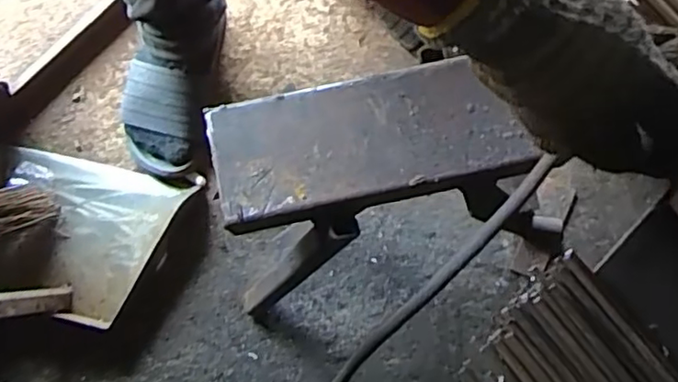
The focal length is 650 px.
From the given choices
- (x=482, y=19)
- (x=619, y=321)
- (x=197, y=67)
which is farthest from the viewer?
(x=197, y=67)

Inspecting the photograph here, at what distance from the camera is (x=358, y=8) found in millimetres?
844

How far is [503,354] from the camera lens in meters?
0.35

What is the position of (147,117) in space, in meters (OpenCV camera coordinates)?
(-0.228, -0.088, 0.771)

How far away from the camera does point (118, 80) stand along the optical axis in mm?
822

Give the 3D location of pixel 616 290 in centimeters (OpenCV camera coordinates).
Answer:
(16.1, 5.8, 37.5)

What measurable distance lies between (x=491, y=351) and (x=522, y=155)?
0.20m

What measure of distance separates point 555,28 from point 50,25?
0.74m

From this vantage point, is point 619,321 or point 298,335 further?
point 298,335

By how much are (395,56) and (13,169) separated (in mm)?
490

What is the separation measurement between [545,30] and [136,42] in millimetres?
649

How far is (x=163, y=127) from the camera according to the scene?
0.77 m

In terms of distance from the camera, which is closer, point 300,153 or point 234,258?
point 300,153

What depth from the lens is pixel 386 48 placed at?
83.2 centimetres

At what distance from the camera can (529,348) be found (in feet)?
1.14

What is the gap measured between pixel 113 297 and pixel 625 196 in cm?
62.7

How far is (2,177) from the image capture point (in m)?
0.77

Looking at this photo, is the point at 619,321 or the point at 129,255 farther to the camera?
the point at 129,255

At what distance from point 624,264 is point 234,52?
58.8 centimetres

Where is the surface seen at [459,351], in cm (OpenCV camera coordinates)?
(14.2, 18.9, 76.3)

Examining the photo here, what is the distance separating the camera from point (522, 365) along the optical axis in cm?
34.9

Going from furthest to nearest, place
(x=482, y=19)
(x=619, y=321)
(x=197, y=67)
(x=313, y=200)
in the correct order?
(x=197, y=67) → (x=313, y=200) → (x=619, y=321) → (x=482, y=19)

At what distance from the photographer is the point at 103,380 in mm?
762
